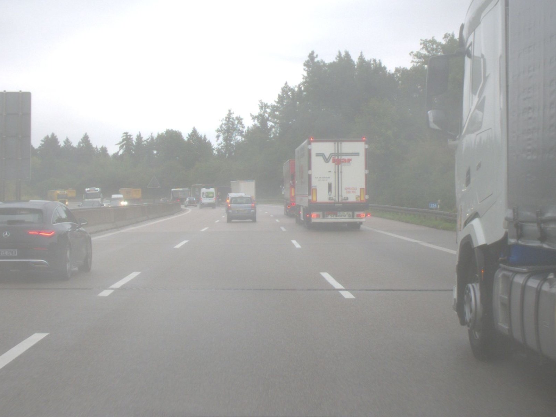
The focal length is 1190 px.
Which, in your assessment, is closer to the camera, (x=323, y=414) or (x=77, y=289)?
(x=323, y=414)

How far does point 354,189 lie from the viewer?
50.4 meters

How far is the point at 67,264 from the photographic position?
18809 mm

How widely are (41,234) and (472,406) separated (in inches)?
441

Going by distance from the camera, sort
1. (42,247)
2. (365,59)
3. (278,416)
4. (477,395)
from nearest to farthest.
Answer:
1. (278,416)
2. (477,395)
3. (42,247)
4. (365,59)

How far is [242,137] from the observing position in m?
50.2

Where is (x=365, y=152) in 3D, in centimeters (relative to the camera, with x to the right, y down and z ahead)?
(368, -236, 5041)

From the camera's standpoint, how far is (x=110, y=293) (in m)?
17.8

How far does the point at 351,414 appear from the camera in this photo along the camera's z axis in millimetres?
8252

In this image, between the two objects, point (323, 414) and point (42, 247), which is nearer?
point (323, 414)

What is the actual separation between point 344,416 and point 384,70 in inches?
1677

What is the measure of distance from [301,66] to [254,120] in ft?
9.81

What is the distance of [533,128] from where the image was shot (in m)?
8.58

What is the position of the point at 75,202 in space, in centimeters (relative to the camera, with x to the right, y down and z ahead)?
(-317, -10, 1862)

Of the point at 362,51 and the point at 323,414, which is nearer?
the point at 323,414

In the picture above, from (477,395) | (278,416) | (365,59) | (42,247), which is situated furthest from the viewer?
(365,59)

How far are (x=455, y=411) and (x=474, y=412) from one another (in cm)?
15

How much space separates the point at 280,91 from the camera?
5007 cm

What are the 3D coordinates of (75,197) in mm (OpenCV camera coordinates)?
(-3183, -168, 18659)

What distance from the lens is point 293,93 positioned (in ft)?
165

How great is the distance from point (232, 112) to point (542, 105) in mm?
41857

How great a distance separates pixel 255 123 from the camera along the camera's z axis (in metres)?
50.4

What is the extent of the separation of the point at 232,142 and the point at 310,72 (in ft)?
14.6
